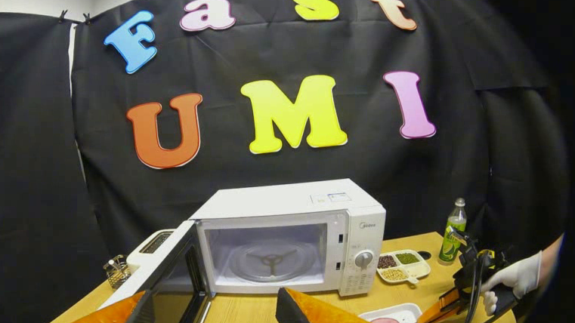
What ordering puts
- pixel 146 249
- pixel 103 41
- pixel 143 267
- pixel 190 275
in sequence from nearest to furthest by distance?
1. pixel 143 267
2. pixel 190 275
3. pixel 146 249
4. pixel 103 41

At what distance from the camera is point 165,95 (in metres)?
0.795

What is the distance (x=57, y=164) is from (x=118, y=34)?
706 mm

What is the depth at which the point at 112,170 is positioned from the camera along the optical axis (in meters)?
0.765

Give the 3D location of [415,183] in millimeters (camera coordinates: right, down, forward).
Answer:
(506, 76, 849)

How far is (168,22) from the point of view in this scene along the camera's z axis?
0.767 metres

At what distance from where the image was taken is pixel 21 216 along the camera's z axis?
0.437 meters

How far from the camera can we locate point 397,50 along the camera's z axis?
0.816 metres

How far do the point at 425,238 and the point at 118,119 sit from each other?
1.255 metres

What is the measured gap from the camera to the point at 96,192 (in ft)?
2.488

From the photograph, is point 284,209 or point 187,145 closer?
point 284,209

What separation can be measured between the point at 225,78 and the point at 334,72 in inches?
15.82

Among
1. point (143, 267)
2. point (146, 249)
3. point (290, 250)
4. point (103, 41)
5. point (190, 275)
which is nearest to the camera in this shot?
point (143, 267)

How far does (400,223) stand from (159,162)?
0.960m

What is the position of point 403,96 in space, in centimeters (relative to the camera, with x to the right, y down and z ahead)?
(45.8, -28.9, 82.7)

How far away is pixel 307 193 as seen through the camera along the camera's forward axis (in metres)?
0.587

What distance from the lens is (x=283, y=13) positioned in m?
0.814

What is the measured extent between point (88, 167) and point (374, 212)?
1.035 m

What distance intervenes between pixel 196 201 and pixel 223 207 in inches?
13.45

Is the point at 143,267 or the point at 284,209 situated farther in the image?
the point at 284,209

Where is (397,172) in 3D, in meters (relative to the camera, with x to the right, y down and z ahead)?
(0.416, 0.032, 0.845)

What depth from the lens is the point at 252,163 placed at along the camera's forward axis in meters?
0.840

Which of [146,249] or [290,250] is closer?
[146,249]
